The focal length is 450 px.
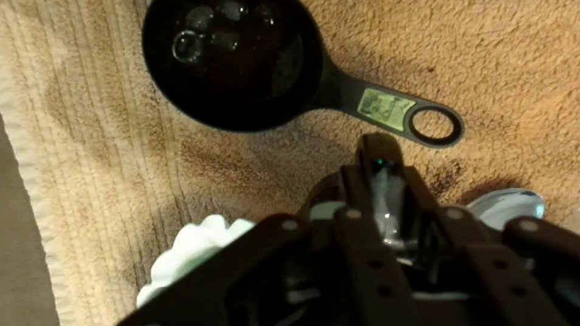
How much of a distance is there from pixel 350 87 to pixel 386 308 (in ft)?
0.51

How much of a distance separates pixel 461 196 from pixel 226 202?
147 millimetres

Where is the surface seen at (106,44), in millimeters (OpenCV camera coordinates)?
(-107, -70, 260)

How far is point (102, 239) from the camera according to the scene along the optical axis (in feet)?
0.98

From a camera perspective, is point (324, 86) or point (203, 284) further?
point (324, 86)

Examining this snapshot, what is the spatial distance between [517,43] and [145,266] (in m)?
0.27

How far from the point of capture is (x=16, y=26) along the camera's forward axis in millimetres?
260

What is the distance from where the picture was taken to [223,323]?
88 mm

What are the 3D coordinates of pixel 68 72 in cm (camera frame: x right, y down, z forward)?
(-13.2, -5.4, 26.6)

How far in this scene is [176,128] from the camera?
27.5 centimetres

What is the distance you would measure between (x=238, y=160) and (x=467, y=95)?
14.2cm

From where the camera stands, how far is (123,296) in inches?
12.24

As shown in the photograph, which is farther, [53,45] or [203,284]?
[53,45]

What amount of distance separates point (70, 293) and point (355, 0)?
10.62 inches

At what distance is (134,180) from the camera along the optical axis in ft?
0.94

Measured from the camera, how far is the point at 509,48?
0.25 metres

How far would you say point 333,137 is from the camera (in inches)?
10.57

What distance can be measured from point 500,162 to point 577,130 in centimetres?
4.7

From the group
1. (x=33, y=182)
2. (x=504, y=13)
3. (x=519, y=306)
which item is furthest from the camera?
(x=33, y=182)

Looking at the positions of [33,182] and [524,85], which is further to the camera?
[33,182]

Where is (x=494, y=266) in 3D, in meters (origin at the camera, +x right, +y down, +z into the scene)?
(0.044, 0.022, 0.097)

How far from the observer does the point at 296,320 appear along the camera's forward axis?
121mm

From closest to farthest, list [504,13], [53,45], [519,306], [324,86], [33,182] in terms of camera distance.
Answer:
[519,306], [324,86], [504,13], [53,45], [33,182]
